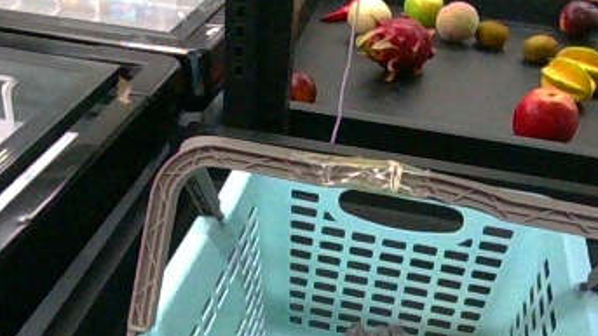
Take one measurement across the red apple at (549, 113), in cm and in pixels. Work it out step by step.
True span: about 9.3 cm
Endpoints: (515, 109), (577, 118)
Span in the image = sqrt((577 - 515)^2 + (118 - 109)^2) = 63 px
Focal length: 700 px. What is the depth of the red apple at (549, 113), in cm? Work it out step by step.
Depth = focal length * true span / span in the image = 700 * 9.3 / 63 = 103.3 cm
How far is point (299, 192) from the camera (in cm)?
61.7
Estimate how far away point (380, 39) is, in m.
1.221
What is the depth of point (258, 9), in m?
0.827
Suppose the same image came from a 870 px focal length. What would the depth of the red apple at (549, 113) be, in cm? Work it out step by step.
Depth = focal length * true span / span in the image = 870 * 9.3 / 63 = 128.4 cm
